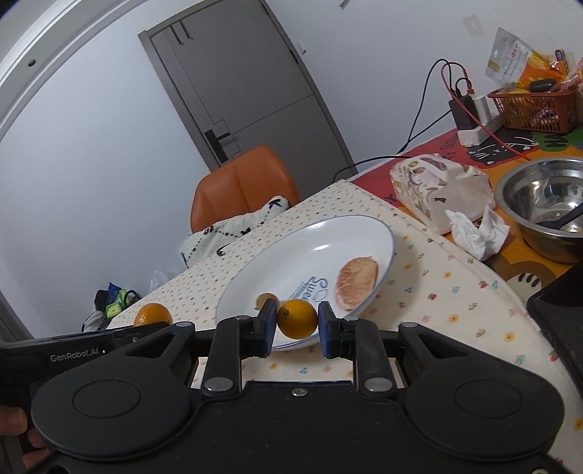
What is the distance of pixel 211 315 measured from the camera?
372mm

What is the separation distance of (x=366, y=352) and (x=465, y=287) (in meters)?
0.17

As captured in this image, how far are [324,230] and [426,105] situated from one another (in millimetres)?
802

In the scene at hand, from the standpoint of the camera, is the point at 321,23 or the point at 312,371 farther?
the point at 321,23

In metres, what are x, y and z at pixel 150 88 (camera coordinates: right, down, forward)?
(-1.000, -1.026, 1.422)

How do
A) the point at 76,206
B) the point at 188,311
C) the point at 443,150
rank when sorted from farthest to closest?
the point at 76,206, the point at 443,150, the point at 188,311

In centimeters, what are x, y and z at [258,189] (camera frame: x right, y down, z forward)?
(-15.5, -19.4, 101.4)

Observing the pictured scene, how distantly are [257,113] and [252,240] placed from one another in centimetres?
136.6

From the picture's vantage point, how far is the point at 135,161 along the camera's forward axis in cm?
156.1

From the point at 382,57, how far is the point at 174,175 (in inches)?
56.56

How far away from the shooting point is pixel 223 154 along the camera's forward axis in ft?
5.49

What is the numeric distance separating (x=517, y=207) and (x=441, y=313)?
137mm

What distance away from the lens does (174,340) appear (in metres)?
0.08

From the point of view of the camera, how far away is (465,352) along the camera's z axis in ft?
0.22

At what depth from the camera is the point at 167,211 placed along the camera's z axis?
5.630ft

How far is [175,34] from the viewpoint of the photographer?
1316 mm

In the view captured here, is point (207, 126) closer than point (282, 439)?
No

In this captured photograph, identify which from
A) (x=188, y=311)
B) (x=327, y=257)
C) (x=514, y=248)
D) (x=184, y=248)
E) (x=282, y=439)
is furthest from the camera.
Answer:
(x=184, y=248)

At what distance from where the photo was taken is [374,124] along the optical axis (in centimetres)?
128.0

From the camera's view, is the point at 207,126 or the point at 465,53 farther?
the point at 207,126

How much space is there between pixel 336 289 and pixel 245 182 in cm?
87.3

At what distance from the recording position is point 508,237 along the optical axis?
0.21 meters

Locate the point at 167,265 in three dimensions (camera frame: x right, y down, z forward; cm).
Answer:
(-96.9, 18.2, 182.8)
